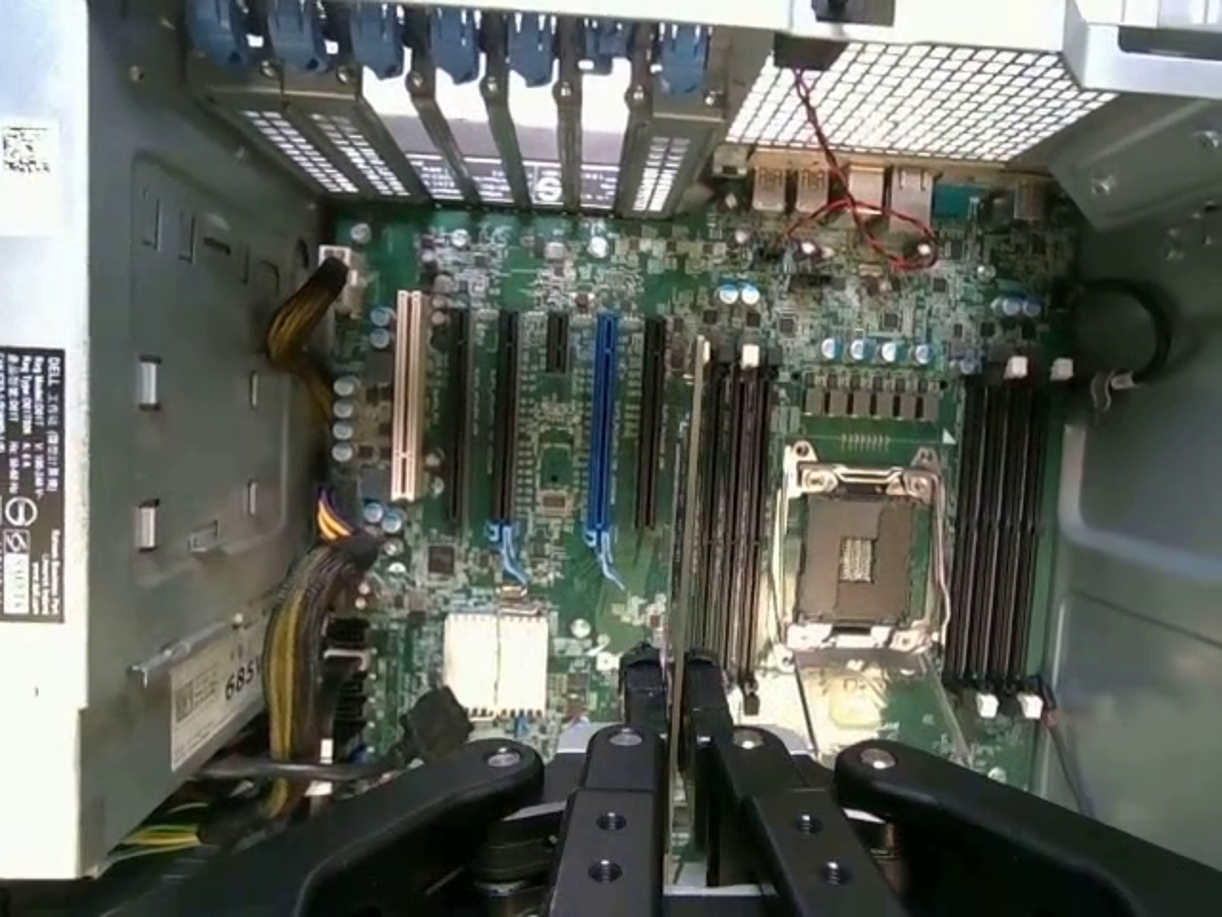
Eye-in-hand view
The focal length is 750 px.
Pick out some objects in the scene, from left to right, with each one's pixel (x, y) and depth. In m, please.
1. black yellow cable bundle: [293, 646], 0.242 m
2. black yellow cable bundle: [296, 319], 0.249 m
3. black RAM slot: [459, 402], 0.314 m
4. black RAM slot: [505, 440], 0.314 m
5. black RAM slot: [556, 360], 0.312 m
6. green motherboard: [566, 440], 0.325 m
7. blue expansion slot: [598, 526], 0.317 m
8. black RAM slot: [653, 365], 0.318 m
9. black RAM slot: [705, 610], 0.329 m
10. black RAM slot: [718, 547], 0.328 m
11. black RAM slot: [955, 665], 0.335 m
12. black RAM slot: [978, 597], 0.333 m
13. black RAM slot: [1014, 543], 0.334 m
14. black RAM slot: [1032, 522], 0.333 m

